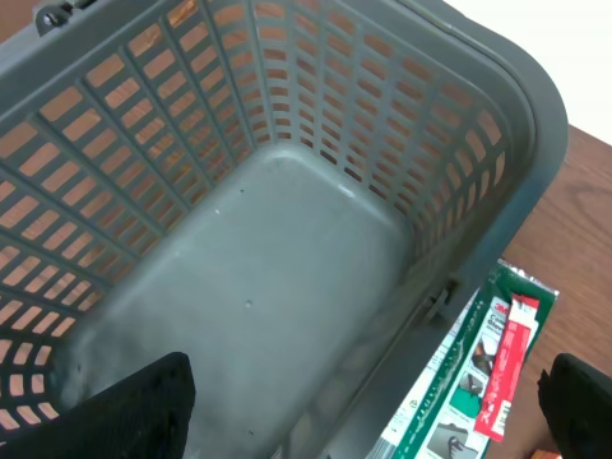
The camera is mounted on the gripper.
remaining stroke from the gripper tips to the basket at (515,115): 19.9 centimeters
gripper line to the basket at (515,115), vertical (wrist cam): 2.2 centimeters up
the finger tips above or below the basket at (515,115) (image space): below
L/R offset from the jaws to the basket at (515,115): 9.6 centimeters right
